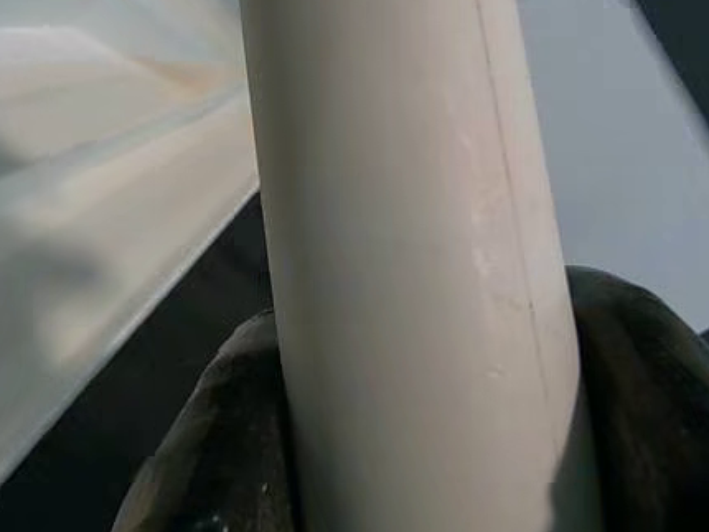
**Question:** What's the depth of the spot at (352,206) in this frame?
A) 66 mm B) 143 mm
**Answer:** A

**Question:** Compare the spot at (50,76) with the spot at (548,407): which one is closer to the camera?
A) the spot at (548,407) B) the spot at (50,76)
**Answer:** A

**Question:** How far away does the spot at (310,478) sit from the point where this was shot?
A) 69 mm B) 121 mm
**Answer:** A

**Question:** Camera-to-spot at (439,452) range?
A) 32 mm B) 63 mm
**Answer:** B

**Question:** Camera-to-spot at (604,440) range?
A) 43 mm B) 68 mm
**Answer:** B

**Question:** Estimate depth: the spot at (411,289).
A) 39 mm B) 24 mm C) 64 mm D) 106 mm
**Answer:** C

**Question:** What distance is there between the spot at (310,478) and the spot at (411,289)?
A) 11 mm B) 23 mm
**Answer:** B

